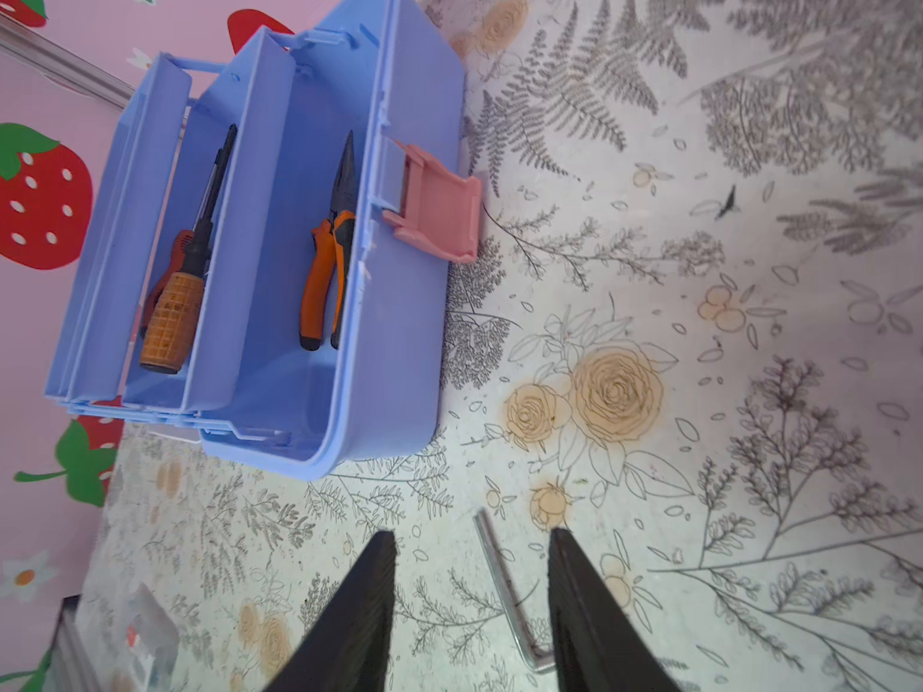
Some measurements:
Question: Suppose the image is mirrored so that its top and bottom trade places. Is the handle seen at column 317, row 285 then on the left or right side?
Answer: Left.

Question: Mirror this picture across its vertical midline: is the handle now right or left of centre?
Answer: Right.

